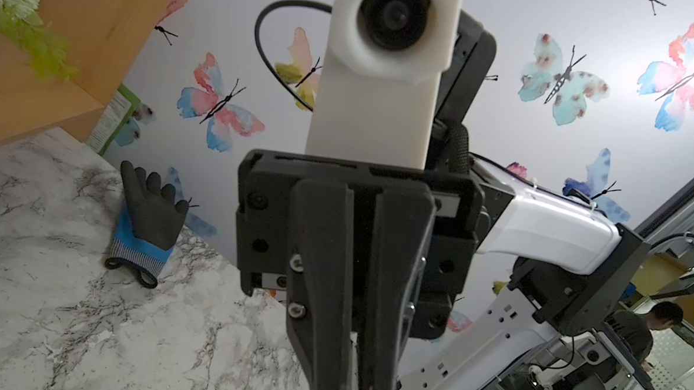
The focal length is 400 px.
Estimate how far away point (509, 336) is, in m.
0.437
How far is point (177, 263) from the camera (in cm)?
61.9
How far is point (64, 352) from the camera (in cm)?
39.7
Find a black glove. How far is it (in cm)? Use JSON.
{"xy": [154, 208], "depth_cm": 61.1}
